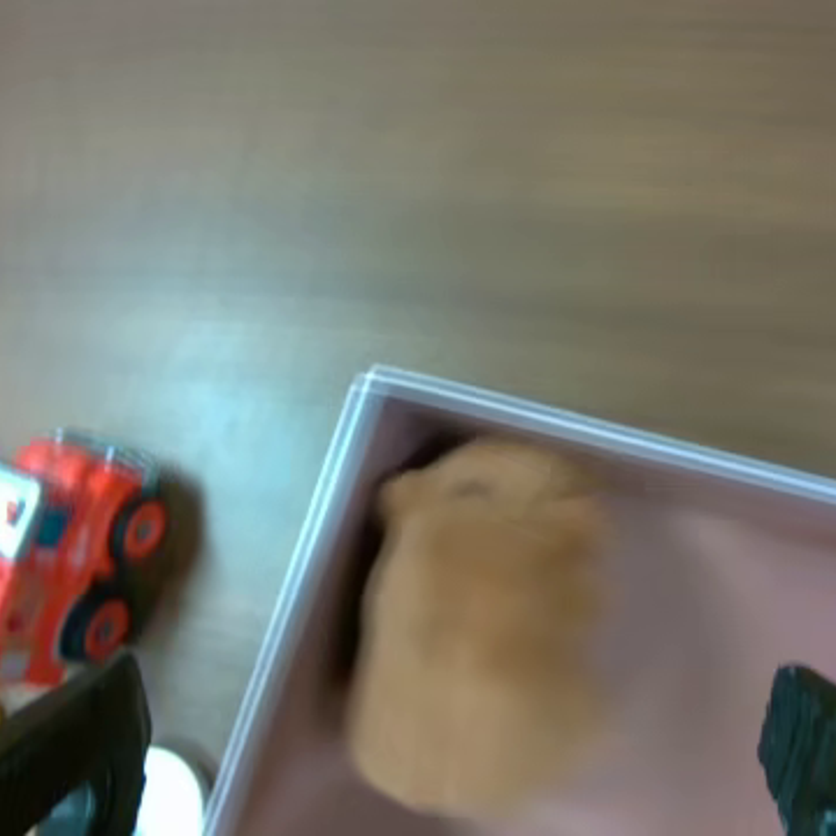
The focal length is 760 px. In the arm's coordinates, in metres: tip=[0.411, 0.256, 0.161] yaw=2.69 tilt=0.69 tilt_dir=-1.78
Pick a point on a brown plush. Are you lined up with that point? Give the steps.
Brown plush: at (472, 721)
Going straight down, the gripper lands at: (547, 644)
Gap right in the image ~ -0.019 m
Gap up in the image ~ -0.019 m
Image right, in the arm's axes = (cos(yaw), sin(yaw)) = (cos(2.69), sin(2.69)) = (-0.900, 0.436)
Image up, in the arm's axes = (-sin(yaw), cos(yaw)) = (-0.436, -0.900)
Move = gap right * image right + gap up * image up = -0.019 * (-0.900, 0.436) + (-0.019) * (-0.436, -0.900) = (0.025, 0.009) m
New position = tip + move = (0.411, 0.256) + (0.025, 0.009) = (0.436, 0.265) m
Length of the move = sqrt(0.025**2 + 0.009**2) = 0.027 m
Lined up (within 0.02 m)? 0.027 >= 0.02, so no
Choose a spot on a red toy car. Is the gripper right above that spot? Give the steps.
Red toy car: at (45, 537)
Going straight down, the gripper lands at: (547, 644)
Gap right in the image ~ -0.175 m
Gap up in the image ~ 0.030 m
Image right, in the arm's axes = (cos(yaw), sin(yaw)) = (cos(2.69), sin(2.69)) = (-0.900, 0.436)
Image up, in the arm's axes = (-sin(yaw), cos(yaw)) = (-0.436, -0.900)
Move = gap right * image right + gap up * image up = -0.175 * (-0.900, 0.436) + 0.030 * (-0.436, -0.900) = (0.144, -0.103) m
New position = tip + move = (0.411, 0.256) + (0.144, -0.103) = (0.555, 0.153) m
Length of the move = sqrt(0.144**2 + (-0.103)**2) = 0.177 m
Lined up (within 0.02 m)? 0.177 >= 0.02, so no
